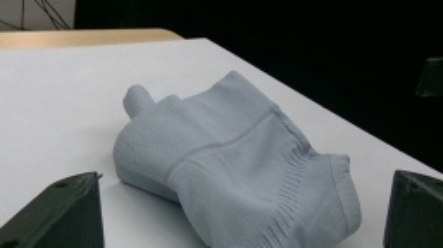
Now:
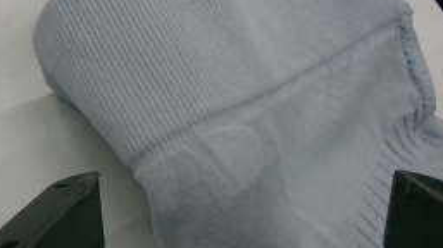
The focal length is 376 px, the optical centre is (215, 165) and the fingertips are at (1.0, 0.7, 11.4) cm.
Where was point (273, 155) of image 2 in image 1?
[228, 169]
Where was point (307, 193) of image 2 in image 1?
[253, 188]
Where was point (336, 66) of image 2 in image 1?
[250, 135]
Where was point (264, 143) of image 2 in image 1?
[221, 163]
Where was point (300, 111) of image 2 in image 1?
[238, 155]
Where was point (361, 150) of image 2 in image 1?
[275, 168]
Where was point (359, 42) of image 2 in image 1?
[257, 123]
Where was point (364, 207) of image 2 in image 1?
[282, 188]
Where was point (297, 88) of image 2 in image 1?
[233, 146]
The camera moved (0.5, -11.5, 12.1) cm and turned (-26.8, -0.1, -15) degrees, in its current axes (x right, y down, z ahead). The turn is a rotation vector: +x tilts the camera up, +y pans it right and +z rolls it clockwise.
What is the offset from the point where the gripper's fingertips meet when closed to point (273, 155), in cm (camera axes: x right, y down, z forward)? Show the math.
Match in image 1: (228, 169)
Lens distortion: small
Corrected for the turn = (228, 169) rotated by (26.8, 0.1, 15) degrees = (254, -14)
Parallax in y = -14 - 155 = -169 px
Pixels from centre = -14 - 165 = -179 px
Depth = (focal length * move down - pixels from centre * move ahead) / parallax = (376 * (-11.5) - (-179) * 12.1) / (-169) = (-4324 - (-2165.9)) / (-169) = -2158.1 / (-169) = 12.8 cm
Right of the camera = (x - centre x) * depth / focal length = (273 - 215) * 12.8 / 376 = 2.0 cm
Down from the camera = (y - centre y) * depth / focal length = (155 - 165) * 12.8 / 376 = -0.3 cm
Offset = (right, down, depth) - fingertips = (2.0, -0.3, 12.8) - (1.0, 0.7, 11.4) = (1.0, -1.0, 1.4) cm
Between the fingers? no
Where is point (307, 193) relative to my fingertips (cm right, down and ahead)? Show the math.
Match in image 1: (253, 188)
Lens distortion: small
Corrected for the turn = (253, 188) rotated by (26.8, 0.1, 15) degrees = (273, 16)
Parallax in y = 16 - 193 = -177 px
Pixels from centre = 16 - 165 = -149 px
Depth = (focal length * move down - pixels from centre * move ahead) / parallax = (376 * (-11.5) - (-149) * 12.1) / (-177) = (-4324 - (-1802.9)) / (-177) = -2521.1 / (-177) = 14.2 cm
Right of the camera = (x - centre x) * depth / focal length = (307 - 215) * 14.2 / 376 = 3.5 cm
Down from the camera = (y - centre y) * depth / focal length = (193 - 165) * 14.2 / 376 = 1.1 cm
Offset = (right, down, depth) - fingertips = (3.5, 1.1, 14.2) - (1.0, 0.7, 11.4) = (2.5, 0.4, 2.8) cm
Between the fingers? no
